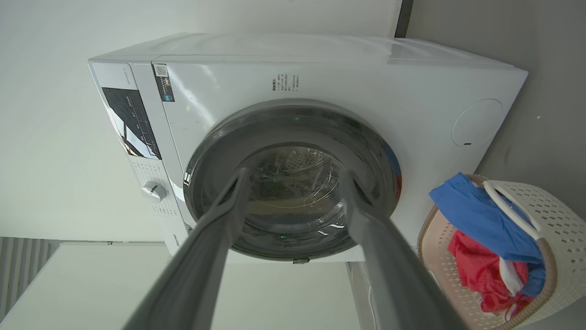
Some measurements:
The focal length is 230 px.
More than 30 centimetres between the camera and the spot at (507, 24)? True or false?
true
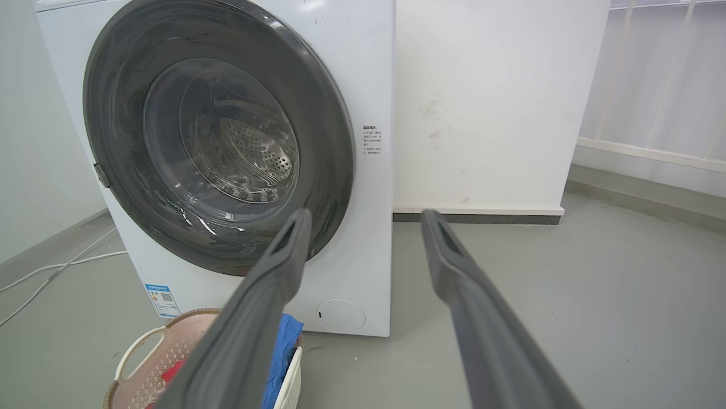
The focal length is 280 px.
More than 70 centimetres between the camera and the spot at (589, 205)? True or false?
true
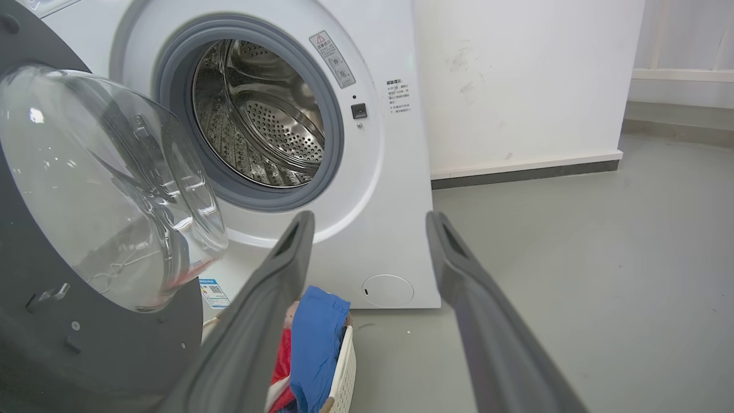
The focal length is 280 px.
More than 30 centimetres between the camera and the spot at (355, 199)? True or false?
true
